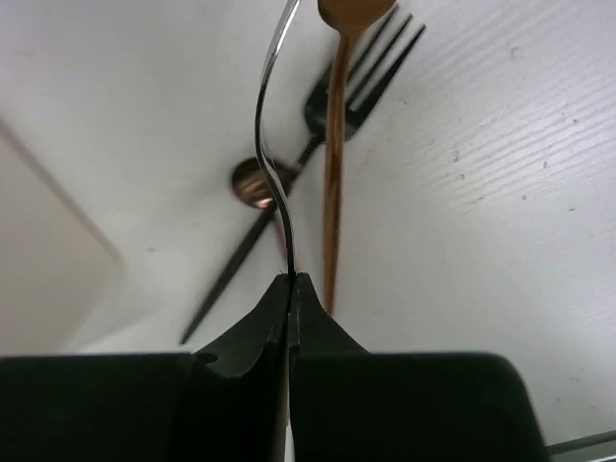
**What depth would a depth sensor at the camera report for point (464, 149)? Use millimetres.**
170mm

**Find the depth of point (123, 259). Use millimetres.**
222mm

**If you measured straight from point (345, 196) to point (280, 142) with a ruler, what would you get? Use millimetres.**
39mm

